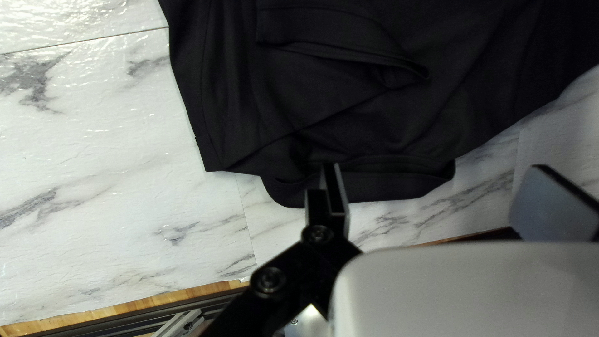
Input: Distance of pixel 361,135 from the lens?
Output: 12.5 inches
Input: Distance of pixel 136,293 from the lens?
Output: 14.7 inches
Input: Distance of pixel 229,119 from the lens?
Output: 11.1 inches
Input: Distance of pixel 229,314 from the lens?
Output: 3.5 inches
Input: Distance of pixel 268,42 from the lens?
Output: 10.9 inches
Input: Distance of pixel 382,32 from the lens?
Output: 11.4 inches
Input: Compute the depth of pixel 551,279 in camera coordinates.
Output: 2.8 inches
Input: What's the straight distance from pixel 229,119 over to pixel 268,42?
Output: 2.9 inches
